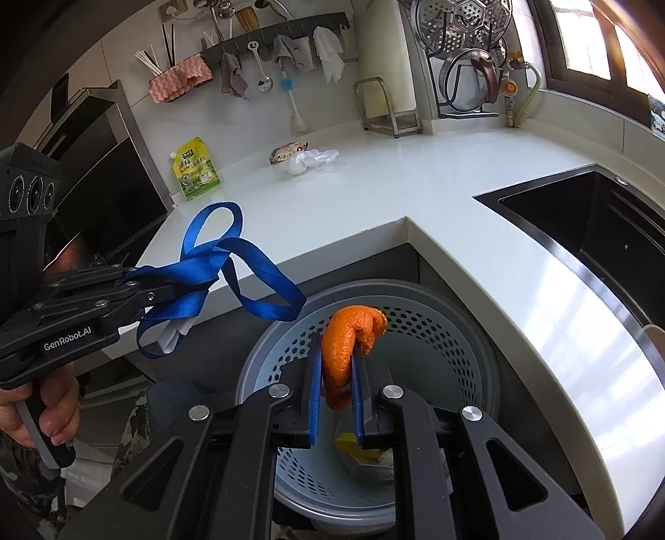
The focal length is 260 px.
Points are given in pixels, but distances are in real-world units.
Based on this photo, what's the distance between pixel <533, 326> and pixel <363, 180>?
The distance of pixel <533, 326> from pixel <363, 180> is about 324 millimeters.
how much behind pixel <286, 380> is pixel <363, 180>
Relative to the camera, pixel <363, 180> is deeper than pixel <286, 380> by 292 millimeters.
If I'm looking through this camera, how far away is pixel <533, 213>?
By my estimate, pixel <533, 213> is 269 millimeters from the camera.
